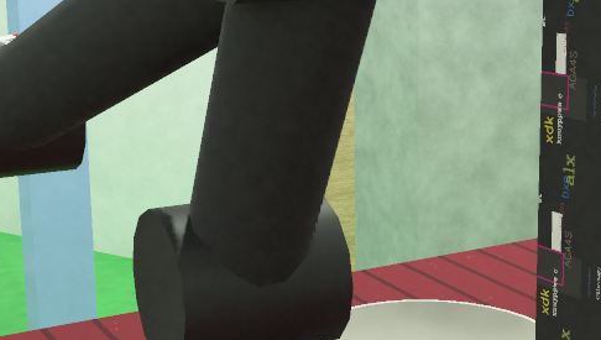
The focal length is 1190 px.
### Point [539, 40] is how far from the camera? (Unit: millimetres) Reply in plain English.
2022 millimetres, roughly.

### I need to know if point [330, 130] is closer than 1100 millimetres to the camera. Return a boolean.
True

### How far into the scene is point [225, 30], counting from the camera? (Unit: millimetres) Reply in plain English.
536 millimetres, roughly.

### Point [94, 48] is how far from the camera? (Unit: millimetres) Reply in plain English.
Somewhere near 617 millimetres.

